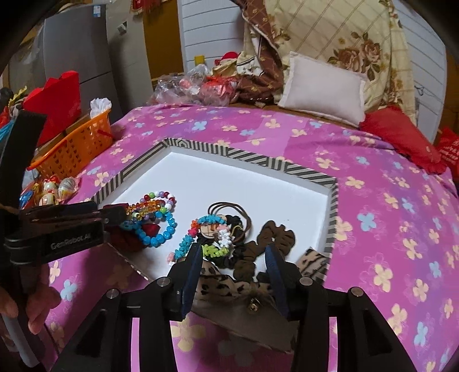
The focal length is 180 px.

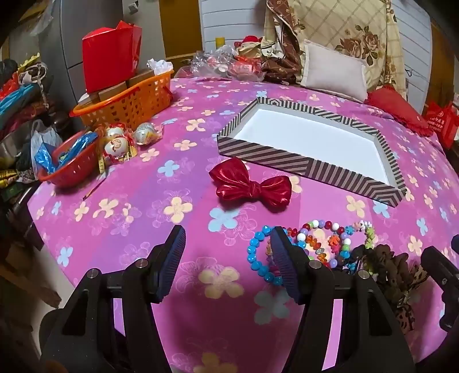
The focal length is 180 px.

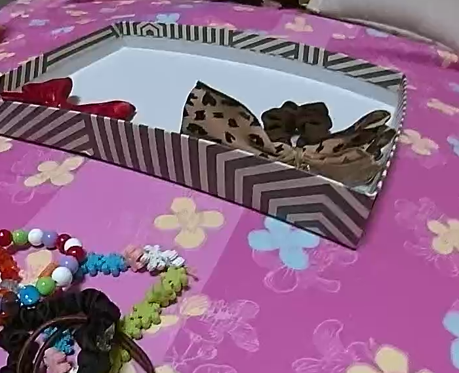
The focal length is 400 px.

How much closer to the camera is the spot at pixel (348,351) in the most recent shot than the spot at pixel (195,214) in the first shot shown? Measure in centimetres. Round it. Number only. 7
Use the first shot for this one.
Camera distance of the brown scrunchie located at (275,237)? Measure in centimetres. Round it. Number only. 18
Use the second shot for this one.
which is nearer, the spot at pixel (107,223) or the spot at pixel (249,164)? spot at pixel (107,223)
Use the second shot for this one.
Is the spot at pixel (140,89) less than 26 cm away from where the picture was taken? no
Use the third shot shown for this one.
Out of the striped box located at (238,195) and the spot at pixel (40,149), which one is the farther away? spot at pixel (40,149)
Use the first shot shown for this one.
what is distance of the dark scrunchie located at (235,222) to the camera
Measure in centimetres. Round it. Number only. 20
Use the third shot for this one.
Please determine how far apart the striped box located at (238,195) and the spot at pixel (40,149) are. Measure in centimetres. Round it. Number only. 16
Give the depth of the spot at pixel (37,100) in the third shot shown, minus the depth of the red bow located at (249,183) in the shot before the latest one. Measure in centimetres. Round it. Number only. 9
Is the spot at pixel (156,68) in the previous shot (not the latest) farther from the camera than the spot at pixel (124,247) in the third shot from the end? yes
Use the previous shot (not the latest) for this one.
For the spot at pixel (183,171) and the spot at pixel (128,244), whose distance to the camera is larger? spot at pixel (183,171)
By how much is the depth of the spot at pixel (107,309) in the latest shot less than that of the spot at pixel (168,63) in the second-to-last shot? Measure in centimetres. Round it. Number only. 29
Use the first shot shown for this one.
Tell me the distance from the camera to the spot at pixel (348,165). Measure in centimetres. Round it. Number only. 31
